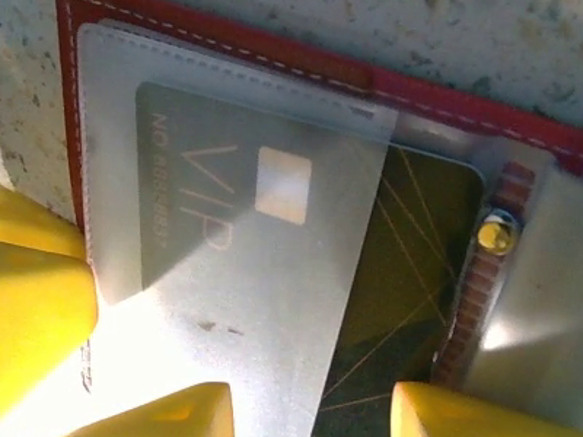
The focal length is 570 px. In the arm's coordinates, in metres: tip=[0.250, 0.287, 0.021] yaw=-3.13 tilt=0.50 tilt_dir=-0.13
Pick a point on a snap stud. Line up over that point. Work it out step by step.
Snap stud: pixel (496, 235)
Spot straight below the gripper: (332, 385)
Gap right in the image ≈ 0.024 m
Gap up in the image ≈ 0.035 m
Image right, in the arm's axes = (cos(yaw), sin(yaw)) = (cos(-3.13), sin(-3.13)) = (-1.000, -0.012)
Image up, in the arm's axes = (-sin(yaw), cos(yaw)) = (0.012, -1.000)
Move = gap right × image right + gap up × image up = 0.024 × (-1.000, -0.012) + 0.035 × (0.012, -1.000) = (-0.024, -0.035) m
Goal = tip + move = (0.250, 0.287) + (-0.024, -0.035) = (0.226, 0.252) m
Distance to move = √((-0.024)² + (-0.035)²) = 0.042 m
Lined up to begin with (within 0.02 m)? 0.042 ≥ 0.02, so no
